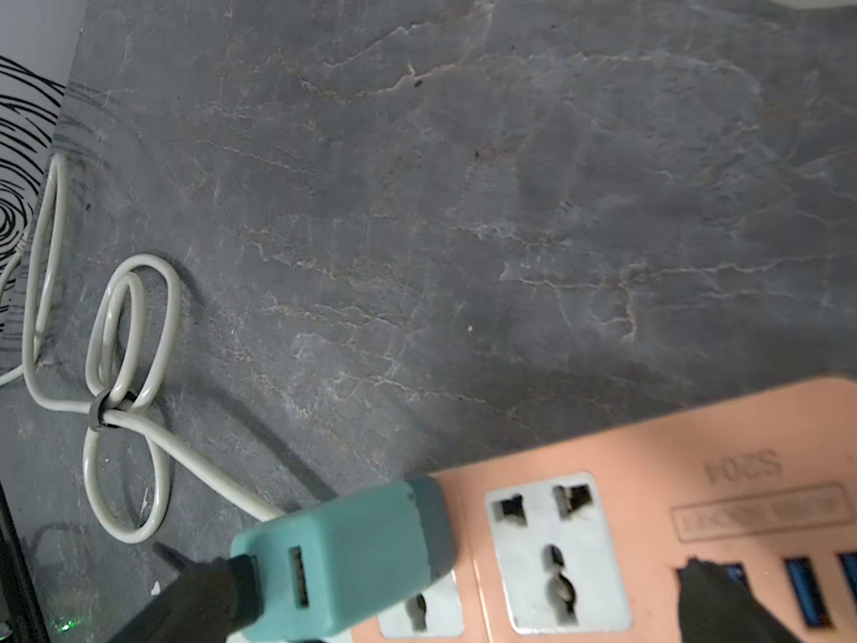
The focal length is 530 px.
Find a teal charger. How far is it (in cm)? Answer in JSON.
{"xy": [343, 559], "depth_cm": 12.2}
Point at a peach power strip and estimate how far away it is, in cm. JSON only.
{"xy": [776, 484], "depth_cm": 10.8}
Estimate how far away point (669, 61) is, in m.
0.158
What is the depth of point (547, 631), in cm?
13.3
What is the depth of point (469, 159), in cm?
19.9
